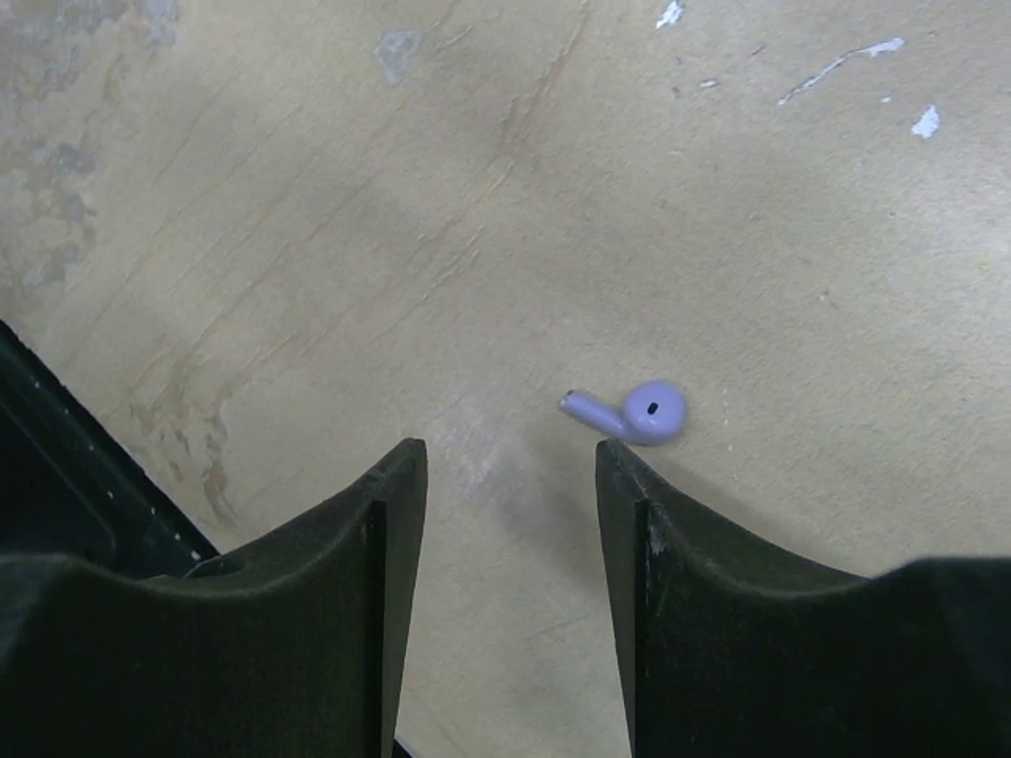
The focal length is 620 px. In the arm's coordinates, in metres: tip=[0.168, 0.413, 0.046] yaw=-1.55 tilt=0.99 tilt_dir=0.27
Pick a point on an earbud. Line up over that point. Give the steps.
Earbud: at (651, 414)
Going straight down, the gripper lands at: (552, 447)
Error right in the picture: about 0.029 m
Error up in the picture: about 0.009 m
Picture right, in the arm's axes = (cos(yaw), sin(yaw)) = (cos(-1.55), sin(-1.55)) = (0.021, -1.000)
Picture up, in the arm's axes = (-sin(yaw), cos(yaw)) = (1.000, 0.021)
Move = error right * picture right + error up * picture up = 0.029 * (0.021, -1.000) + 0.009 * (1.000, 0.021) = (0.010, -0.029) m
New position = tip + move = (0.168, 0.413) + (0.010, -0.029) = (0.178, 0.384) m
Distance to move = sqrt(0.010^2 + (-0.029)^2) = 0.031 m
Lined up already (within 0.02 m)? 0.031 >= 0.02, so no
